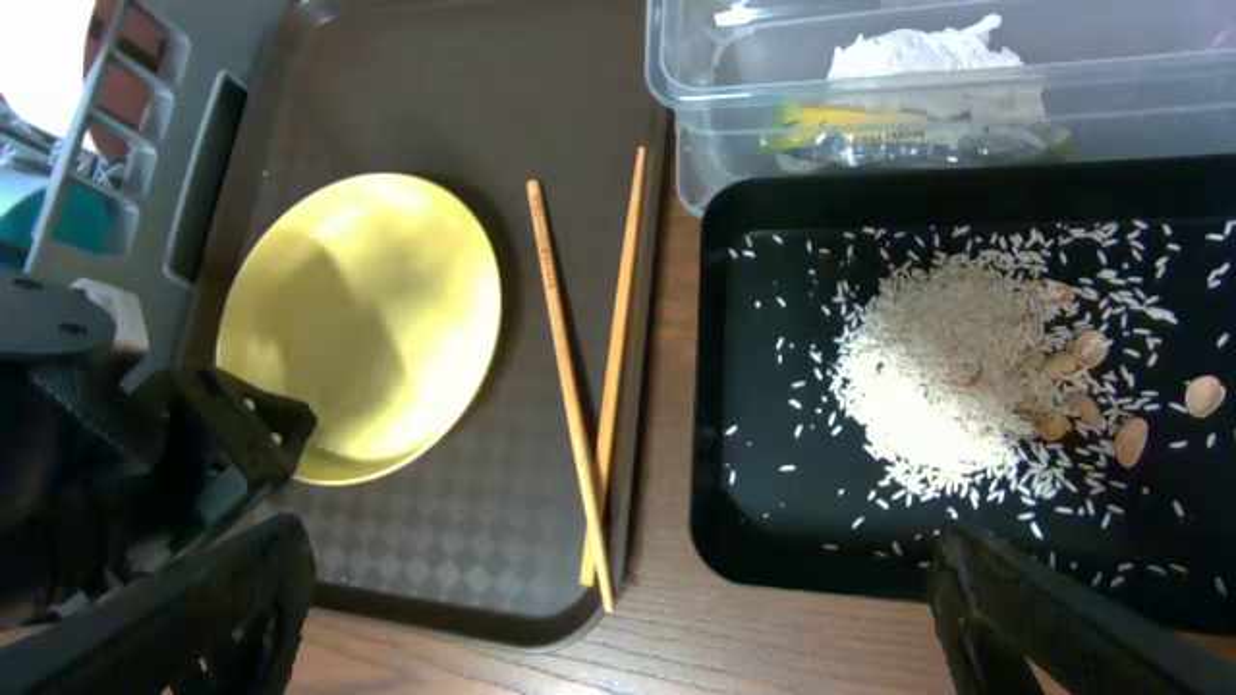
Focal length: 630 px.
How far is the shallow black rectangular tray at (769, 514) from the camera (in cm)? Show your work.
True size ≈ 20.9 cm
Edge pixels: (698, 394), (1182, 394)
Size in the image = 1182 - 698 = 484 px
Depth = focal length · true size / size in the image = 630 · 20.9 / 484 = 27.2 cm
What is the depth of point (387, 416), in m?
0.360
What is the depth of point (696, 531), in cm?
28.6
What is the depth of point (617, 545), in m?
0.306
